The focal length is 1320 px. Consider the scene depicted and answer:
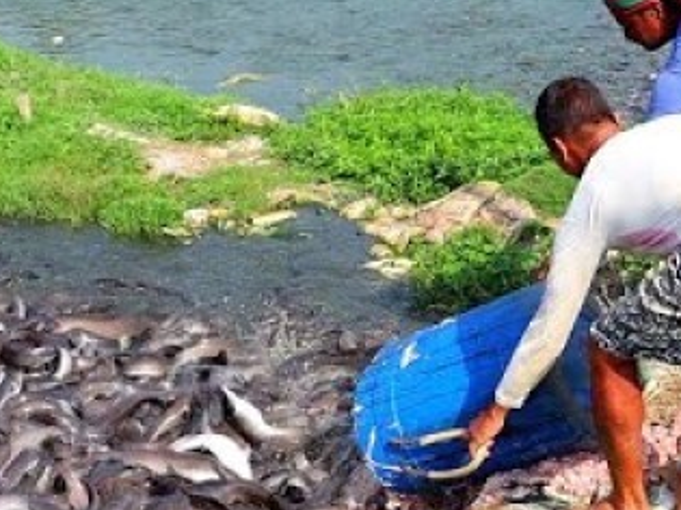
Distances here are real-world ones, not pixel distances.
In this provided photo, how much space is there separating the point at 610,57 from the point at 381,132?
5.92 meters

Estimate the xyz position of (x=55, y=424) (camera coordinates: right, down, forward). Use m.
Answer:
(-1.77, 1.06, 8.20)

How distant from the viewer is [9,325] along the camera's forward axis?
382 inches

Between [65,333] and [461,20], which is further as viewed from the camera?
[461,20]

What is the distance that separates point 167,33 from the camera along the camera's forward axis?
21.7 meters

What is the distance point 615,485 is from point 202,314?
18.1 feet

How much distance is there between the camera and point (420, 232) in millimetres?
12089

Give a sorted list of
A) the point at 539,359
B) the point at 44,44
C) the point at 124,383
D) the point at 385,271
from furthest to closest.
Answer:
the point at 44,44 → the point at 385,271 → the point at 124,383 → the point at 539,359

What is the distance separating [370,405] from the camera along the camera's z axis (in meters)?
7.02

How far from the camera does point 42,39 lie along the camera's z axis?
21.5 metres

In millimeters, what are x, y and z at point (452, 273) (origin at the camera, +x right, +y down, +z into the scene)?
(912, 150, 10748)

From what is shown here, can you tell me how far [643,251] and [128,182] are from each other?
871cm

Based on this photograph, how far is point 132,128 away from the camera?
15293 mm

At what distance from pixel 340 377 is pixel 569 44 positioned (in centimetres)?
1211

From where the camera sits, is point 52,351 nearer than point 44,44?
Yes

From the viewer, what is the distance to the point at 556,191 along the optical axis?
1197 cm

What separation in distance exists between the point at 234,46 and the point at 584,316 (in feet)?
48.2

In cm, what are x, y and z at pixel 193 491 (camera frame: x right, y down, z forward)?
(-83, 133, 742)

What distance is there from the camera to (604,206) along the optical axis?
5.27 metres

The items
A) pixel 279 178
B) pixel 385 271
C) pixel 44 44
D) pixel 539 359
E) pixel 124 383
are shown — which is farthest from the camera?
pixel 44 44

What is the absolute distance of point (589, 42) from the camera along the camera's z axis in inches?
783

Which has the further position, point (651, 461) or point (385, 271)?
point (385, 271)

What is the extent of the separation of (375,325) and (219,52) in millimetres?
10633
